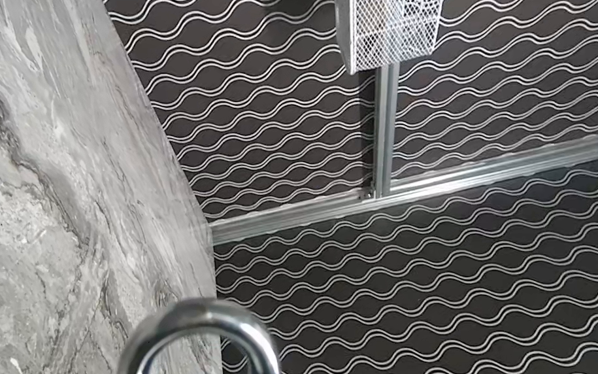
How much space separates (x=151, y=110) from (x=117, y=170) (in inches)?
8.79

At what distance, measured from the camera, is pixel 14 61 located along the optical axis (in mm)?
308

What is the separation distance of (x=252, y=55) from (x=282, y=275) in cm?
45.7

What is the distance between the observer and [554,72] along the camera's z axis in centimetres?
90.5

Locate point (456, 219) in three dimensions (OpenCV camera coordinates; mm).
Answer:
(313, 64, 1007)

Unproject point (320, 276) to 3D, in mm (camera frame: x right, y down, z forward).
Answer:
(35, 178, 965)

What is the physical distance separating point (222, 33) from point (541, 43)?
0.544 meters

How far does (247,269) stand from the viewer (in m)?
0.994

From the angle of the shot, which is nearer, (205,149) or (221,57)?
(221,57)

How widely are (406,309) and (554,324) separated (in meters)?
0.232

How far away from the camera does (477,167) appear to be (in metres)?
1.050

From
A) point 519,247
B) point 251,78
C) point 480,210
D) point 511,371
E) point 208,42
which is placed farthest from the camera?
point 480,210

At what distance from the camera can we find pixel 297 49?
0.746 meters

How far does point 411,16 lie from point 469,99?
0.348 metres

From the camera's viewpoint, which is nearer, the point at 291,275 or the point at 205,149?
the point at 205,149

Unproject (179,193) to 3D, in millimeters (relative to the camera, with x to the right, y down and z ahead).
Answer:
(-218, 10, 755)

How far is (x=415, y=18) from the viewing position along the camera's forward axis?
61.0 cm

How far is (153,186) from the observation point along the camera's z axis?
23.95 inches

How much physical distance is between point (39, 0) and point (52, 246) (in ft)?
0.713

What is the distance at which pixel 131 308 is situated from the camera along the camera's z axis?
0.439 metres

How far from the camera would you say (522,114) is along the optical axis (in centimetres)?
97.2

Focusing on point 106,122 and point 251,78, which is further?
point 251,78

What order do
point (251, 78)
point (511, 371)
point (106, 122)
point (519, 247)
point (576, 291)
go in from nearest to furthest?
point (106, 122) → point (251, 78) → point (511, 371) → point (576, 291) → point (519, 247)
